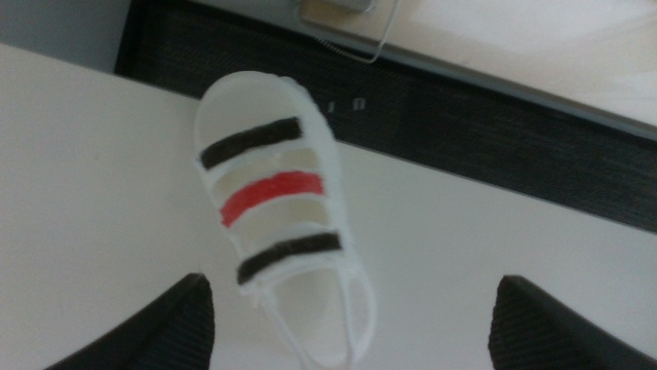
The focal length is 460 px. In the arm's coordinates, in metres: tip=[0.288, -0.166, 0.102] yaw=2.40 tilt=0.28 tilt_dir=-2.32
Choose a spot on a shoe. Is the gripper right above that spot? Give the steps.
Shoe: at (277, 206)
Going straight down, the gripper lands at: (344, 268)
Error right in the image ≈ -0.025 m
Error up in the image ≈ 0.021 m
Image right, in the arm's axes = (cos(yaw), sin(yaw)) = (cos(2.40), sin(2.40)) = (-0.737, 0.675)
Image up, in the arm's axes = (-sin(yaw), cos(yaw)) = (-0.675, -0.737)
Move = error right * image right + error up * image up = -0.025 * (-0.737, 0.675) + 0.021 * (-0.675, -0.737) = (0.004, -0.032) m
New position = tip + move = (0.288, -0.166) + (0.004, -0.032) = (0.292, -0.198) m
Distance to move = sqrt(0.004^2 + (-0.032)^2) = 0.032 m
Lined up (within 0.02 m)? 0.032 >= 0.02, so no
